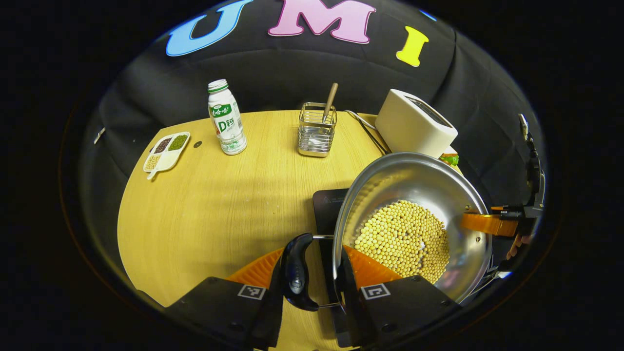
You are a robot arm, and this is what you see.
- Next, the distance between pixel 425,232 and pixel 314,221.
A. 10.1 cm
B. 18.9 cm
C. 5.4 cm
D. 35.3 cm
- B.
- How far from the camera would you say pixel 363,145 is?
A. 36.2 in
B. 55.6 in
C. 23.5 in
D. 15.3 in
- D.
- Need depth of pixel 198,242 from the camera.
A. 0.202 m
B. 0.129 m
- A.
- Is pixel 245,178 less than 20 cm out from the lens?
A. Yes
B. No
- B.
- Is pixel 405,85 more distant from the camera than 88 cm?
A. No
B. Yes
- A.
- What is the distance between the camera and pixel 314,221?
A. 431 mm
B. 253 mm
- B.
